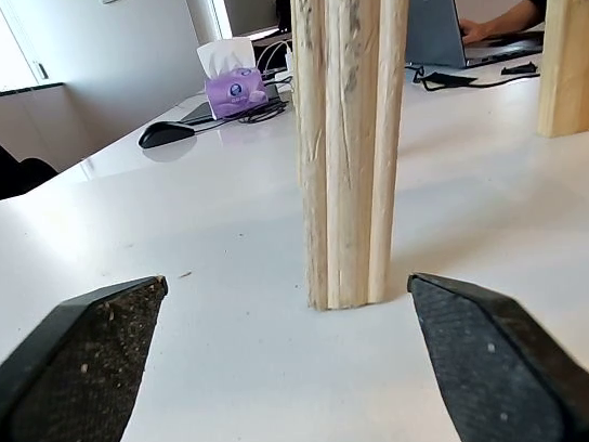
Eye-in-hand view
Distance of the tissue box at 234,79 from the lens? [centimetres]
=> 66.1 cm
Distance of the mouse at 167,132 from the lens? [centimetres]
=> 65.3 cm
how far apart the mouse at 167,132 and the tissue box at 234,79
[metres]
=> 0.172 m
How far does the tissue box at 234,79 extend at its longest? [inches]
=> 4.7 in
